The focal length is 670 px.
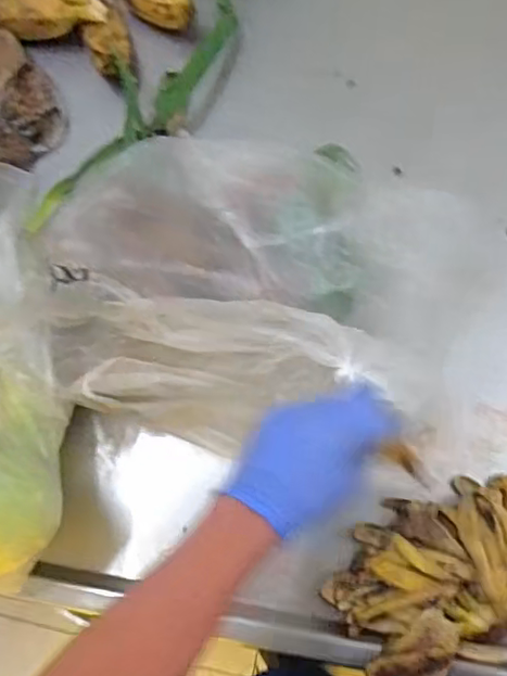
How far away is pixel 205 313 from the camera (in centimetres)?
59.1

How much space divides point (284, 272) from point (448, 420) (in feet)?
0.733

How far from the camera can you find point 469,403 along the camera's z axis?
671 millimetres

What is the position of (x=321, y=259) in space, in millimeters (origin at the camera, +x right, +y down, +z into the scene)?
(64, -69, 639)

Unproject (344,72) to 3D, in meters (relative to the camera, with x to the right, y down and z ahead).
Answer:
(0.101, -0.283, 0.785)

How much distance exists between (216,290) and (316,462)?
198mm

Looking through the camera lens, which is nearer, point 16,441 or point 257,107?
point 16,441

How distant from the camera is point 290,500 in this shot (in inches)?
20.25

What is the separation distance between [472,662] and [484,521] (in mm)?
134

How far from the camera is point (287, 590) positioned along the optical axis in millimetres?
667

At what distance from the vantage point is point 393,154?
0.771m

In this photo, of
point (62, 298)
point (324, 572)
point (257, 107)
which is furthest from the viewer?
point (257, 107)

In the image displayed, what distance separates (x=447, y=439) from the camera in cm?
66.7

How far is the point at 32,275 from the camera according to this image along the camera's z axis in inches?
23.32

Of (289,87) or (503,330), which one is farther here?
(289,87)

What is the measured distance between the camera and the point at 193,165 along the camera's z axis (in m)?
0.641

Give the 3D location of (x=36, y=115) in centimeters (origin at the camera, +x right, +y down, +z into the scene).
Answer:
(-23.5, -23.5, 78.4)

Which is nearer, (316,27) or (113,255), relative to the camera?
(113,255)

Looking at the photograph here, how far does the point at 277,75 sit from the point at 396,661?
629 mm

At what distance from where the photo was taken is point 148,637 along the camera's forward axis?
37.2cm

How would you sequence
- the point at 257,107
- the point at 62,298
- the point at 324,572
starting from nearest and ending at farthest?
the point at 62,298 → the point at 324,572 → the point at 257,107

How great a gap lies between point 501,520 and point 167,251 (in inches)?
15.69

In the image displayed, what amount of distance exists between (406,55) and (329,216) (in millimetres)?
279
